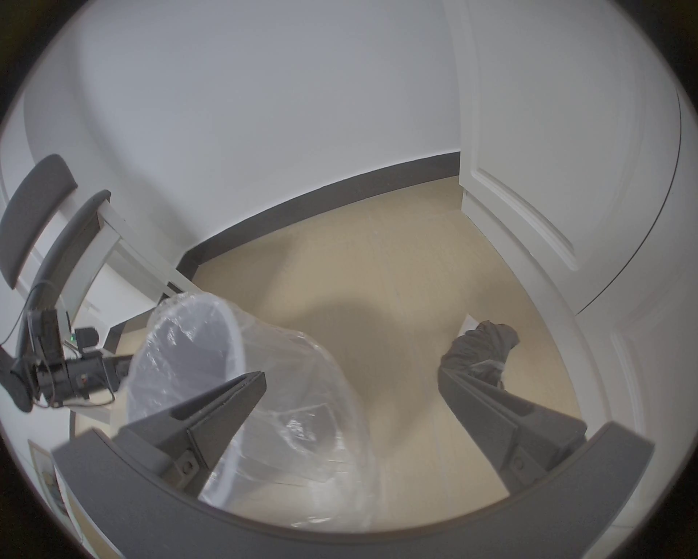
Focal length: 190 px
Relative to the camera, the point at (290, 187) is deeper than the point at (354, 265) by 106 mm.
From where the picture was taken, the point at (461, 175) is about 384 mm away.
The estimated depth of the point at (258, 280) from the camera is 540 mm.
